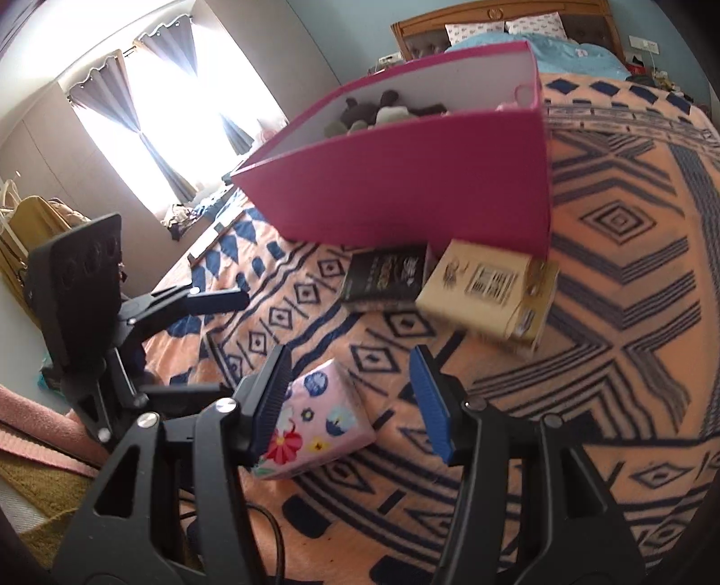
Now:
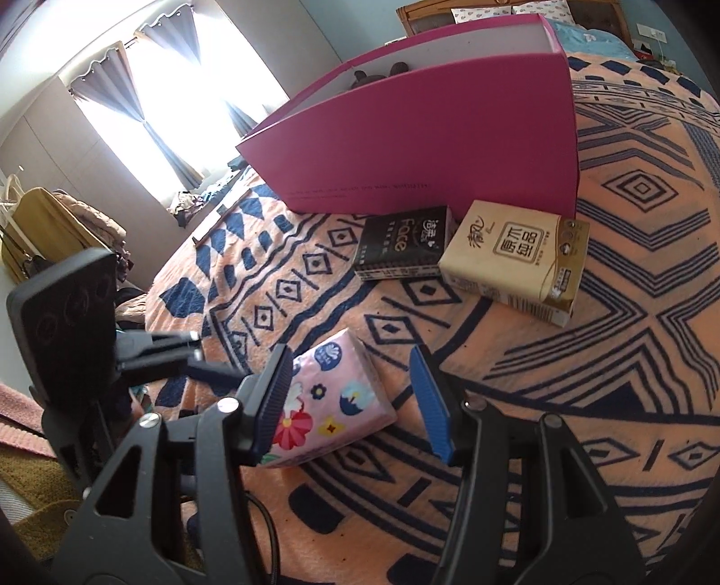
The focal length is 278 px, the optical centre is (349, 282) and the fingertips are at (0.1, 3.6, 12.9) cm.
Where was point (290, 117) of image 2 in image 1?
[284, 156]
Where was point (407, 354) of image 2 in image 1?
[388, 380]
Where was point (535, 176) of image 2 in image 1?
[508, 220]
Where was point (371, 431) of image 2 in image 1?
[354, 449]
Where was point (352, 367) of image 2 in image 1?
[337, 394]
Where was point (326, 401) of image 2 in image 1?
[314, 423]
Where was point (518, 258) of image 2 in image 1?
[487, 299]
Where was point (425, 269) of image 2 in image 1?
[405, 305]
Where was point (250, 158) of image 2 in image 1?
[245, 188]
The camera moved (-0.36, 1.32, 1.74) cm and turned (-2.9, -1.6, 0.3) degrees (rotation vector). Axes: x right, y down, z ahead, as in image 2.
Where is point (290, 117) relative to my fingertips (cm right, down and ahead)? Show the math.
In image 1: (284, 156)
Lens distortion: too large to triangulate
Estimated depth ≈ 17.1 cm
Right of the camera ≈ -4.2 cm
Down from the camera ≈ -11.8 cm
From the fingertips = (right, down, depth) - fingertips = (-4.2, -11.8, 17.1) - (0.1, 3.6, 12.9) = (-4.3, -15.4, 4.2) cm
Between the fingers? no
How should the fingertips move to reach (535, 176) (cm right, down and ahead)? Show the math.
In image 1: (508, 220)
Lens distortion: too large to triangulate
Estimated depth ≈ 11.2 cm
Right of the camera ≈ 9.6 cm
Down from the camera ≈ -5.5 cm
From the fingertips = (right, down, depth) - fingertips = (9.6, -5.5, 11.2) - (0.1, 3.6, 12.9) = (9.5, -9.1, -1.7) cm
Between the fingers? no
